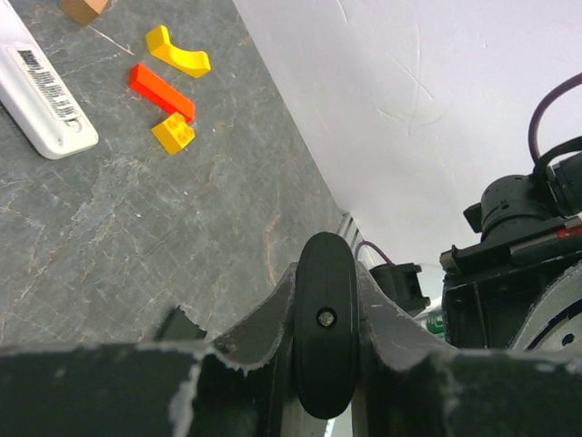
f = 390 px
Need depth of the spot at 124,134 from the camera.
38.3cm
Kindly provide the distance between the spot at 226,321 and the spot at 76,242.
16.6cm
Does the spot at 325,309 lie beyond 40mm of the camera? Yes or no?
yes
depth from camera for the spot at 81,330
28.7cm
